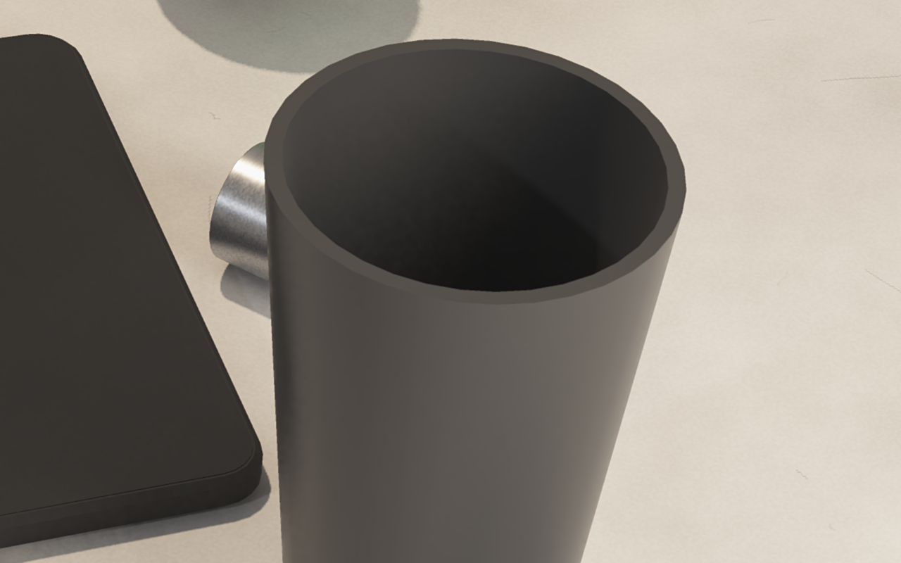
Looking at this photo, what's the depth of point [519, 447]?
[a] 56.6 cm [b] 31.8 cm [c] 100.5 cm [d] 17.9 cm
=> a
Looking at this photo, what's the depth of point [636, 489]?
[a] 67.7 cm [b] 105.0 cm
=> a
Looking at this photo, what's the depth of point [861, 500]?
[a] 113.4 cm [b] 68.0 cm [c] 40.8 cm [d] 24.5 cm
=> b
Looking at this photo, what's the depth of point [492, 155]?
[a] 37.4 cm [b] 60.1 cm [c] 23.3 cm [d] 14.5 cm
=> b
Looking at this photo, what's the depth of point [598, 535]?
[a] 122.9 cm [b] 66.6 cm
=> b
